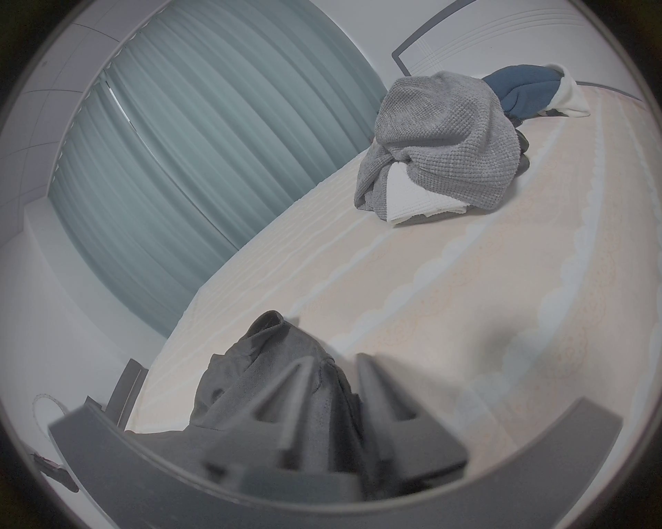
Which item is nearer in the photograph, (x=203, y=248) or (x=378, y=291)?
(x=378, y=291)

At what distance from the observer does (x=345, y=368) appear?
10.4cm

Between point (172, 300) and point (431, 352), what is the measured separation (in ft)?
7.220

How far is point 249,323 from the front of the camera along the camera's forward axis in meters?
0.232

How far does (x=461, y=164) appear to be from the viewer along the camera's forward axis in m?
0.100

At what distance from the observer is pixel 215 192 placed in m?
1.092

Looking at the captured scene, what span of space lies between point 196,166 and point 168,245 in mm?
728

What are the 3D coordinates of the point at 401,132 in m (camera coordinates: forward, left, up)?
(0.150, -0.072, 0.136)

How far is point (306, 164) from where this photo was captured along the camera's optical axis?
44.42 inches

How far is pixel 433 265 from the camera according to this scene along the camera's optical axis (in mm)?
121

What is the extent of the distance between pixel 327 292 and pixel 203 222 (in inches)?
56.48

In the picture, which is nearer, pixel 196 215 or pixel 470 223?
pixel 470 223

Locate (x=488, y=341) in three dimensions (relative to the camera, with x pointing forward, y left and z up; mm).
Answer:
(66, -78, -38)

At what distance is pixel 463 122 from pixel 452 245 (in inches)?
3.89

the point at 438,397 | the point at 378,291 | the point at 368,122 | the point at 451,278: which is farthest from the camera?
the point at 368,122

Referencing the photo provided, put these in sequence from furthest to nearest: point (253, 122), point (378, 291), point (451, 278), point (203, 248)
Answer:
point (203, 248) > point (253, 122) > point (378, 291) > point (451, 278)

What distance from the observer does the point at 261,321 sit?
0.153m

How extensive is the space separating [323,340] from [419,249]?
0.356 ft

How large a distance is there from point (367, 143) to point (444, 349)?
57.71 inches

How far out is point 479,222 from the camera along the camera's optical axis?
115mm

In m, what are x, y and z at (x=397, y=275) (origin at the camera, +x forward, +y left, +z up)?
(0.137, -0.053, -0.008)

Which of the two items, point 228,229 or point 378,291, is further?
point 228,229

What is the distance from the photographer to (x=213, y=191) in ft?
3.558
